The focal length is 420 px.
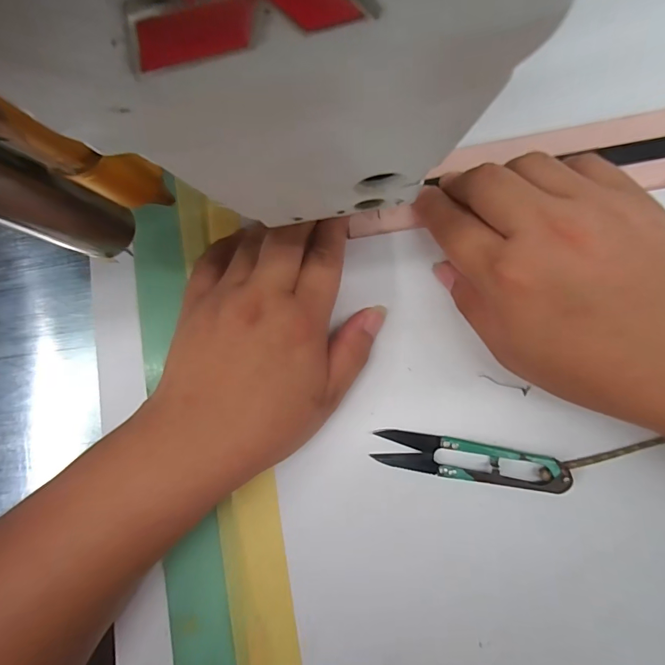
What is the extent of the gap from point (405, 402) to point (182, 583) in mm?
181

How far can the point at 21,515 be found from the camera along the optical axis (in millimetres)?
215

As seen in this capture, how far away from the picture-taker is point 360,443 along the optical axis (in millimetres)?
251

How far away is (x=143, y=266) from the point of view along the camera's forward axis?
0.271 meters

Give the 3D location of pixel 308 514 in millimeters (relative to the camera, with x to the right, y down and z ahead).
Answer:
(-14, 111, 255)

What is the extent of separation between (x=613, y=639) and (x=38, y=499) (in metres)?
0.313

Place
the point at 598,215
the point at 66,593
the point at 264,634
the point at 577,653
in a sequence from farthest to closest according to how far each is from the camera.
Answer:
the point at 264,634 > the point at 577,653 > the point at 66,593 > the point at 598,215

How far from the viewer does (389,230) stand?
25.3cm

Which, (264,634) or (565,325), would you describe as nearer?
(565,325)

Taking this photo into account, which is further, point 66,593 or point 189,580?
point 189,580

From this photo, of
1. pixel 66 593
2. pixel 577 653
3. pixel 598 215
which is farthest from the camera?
pixel 577 653

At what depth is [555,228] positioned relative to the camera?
6.86 inches

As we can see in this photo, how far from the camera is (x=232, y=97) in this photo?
0.427 feet

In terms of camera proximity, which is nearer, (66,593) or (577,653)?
(66,593)

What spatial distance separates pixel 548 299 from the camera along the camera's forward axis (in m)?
0.174

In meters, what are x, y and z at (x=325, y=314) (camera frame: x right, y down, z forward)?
(-0.004, -0.010, 0.223)

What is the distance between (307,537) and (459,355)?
0.143 m

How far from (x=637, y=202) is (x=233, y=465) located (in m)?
0.219

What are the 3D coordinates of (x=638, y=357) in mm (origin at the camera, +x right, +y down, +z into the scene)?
(121, 10, 165)

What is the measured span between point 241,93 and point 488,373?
0.190m

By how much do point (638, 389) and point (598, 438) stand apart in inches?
2.83

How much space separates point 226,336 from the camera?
0.208m

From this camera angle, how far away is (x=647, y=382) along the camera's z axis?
16.7 cm
